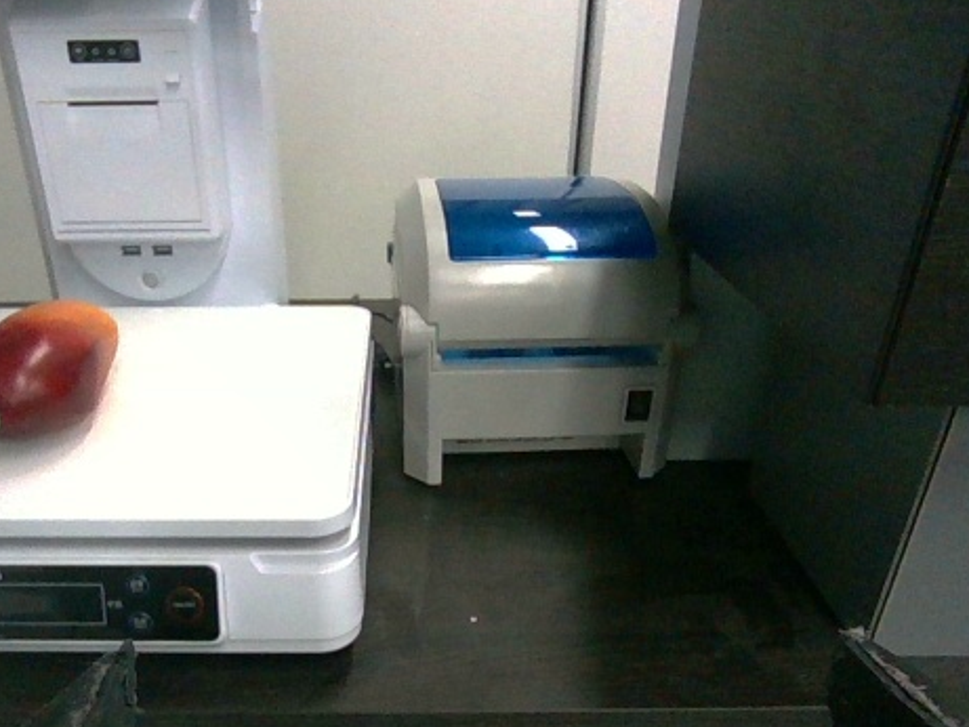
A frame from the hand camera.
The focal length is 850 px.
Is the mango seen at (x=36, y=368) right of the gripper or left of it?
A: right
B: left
B
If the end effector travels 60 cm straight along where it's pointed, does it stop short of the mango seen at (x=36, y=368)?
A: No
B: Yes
A
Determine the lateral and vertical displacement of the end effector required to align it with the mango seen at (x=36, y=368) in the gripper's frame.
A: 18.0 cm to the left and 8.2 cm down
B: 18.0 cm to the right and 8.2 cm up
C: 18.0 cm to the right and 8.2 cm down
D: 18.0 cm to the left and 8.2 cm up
A
